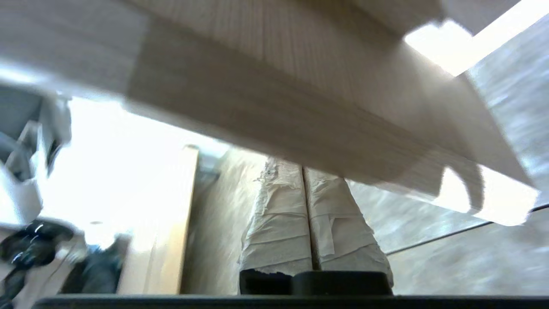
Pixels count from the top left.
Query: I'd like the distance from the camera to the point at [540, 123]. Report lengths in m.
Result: Looks like 0.193 metres.
